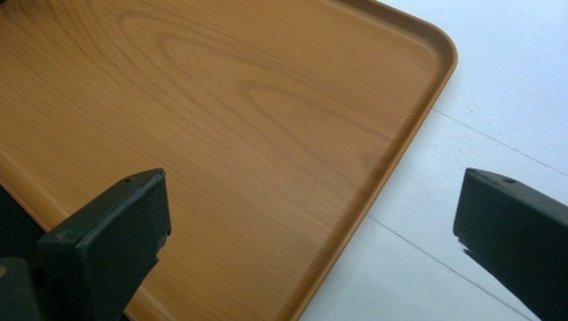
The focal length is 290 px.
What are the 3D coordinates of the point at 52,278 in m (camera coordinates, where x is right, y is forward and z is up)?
(-0.042, 0.053, -0.021)

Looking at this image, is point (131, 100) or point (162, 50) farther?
point (162, 50)

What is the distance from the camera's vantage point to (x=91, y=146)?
19.8 cm

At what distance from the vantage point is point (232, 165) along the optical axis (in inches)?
7.54

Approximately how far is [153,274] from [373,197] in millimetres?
133

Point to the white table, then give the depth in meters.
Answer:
(482, 86), 0.217 meters

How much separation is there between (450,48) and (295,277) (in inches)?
7.88

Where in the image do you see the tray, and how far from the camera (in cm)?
(235, 134), 20.1 cm

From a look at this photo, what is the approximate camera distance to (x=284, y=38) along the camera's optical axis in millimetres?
240

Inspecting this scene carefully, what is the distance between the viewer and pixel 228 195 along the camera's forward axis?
7.19 inches

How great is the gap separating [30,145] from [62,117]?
27 millimetres

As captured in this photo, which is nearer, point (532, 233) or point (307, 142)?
point (532, 233)

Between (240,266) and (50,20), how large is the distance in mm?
274

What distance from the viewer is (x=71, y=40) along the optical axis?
0.245 metres

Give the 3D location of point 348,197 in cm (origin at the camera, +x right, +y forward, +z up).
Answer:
(4.1, 18.1, -2.2)

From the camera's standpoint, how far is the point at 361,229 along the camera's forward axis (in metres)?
0.173

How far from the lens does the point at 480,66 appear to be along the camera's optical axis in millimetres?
226

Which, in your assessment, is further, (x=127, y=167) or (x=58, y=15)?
(x=58, y=15)

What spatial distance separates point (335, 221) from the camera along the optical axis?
0.174 meters
